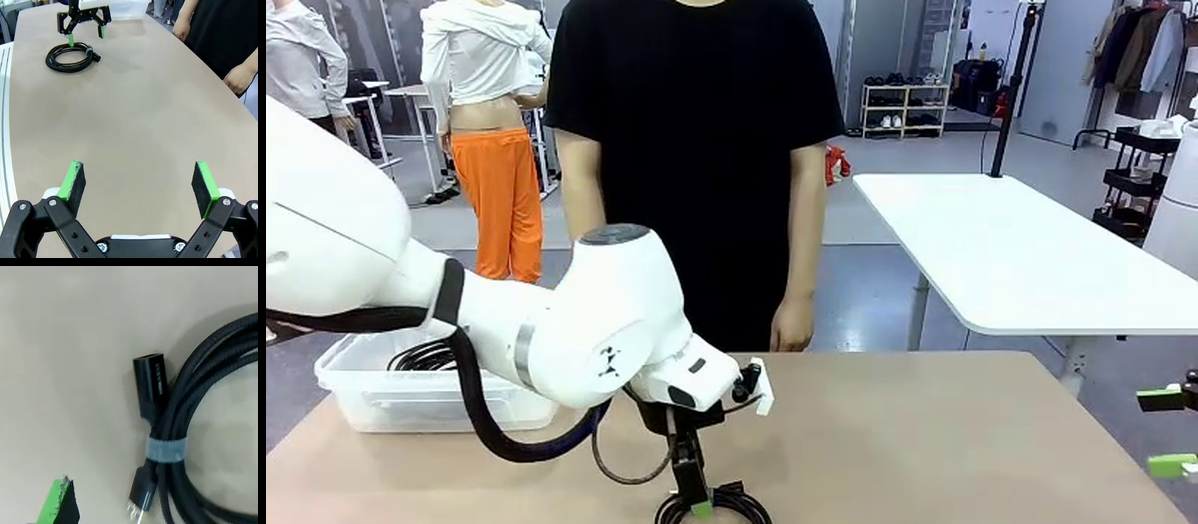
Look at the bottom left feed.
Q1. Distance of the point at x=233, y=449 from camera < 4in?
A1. no

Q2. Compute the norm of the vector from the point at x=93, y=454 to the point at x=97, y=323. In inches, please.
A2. 2.9in

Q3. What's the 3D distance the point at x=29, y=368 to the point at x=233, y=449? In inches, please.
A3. 4.8in

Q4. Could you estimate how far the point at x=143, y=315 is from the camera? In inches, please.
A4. 6.7in

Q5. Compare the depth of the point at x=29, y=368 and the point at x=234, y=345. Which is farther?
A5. the point at x=29, y=368

